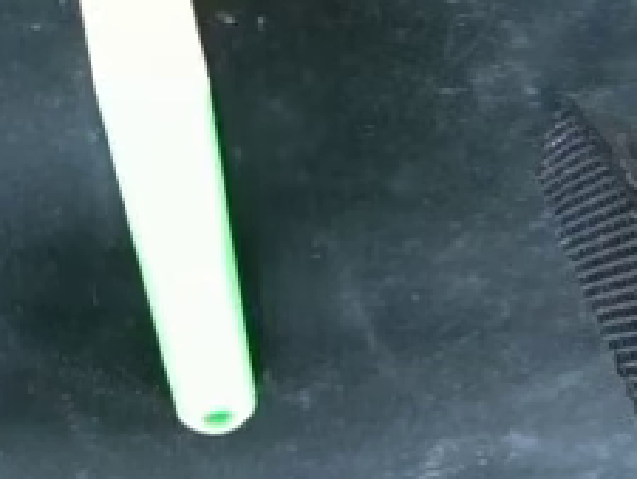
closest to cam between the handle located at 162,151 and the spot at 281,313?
The handle located at 162,151

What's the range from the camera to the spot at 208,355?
Roughly 5.9in

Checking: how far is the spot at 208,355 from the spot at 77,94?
Roughly 2.0in

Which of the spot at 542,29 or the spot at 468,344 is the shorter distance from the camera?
The spot at 542,29

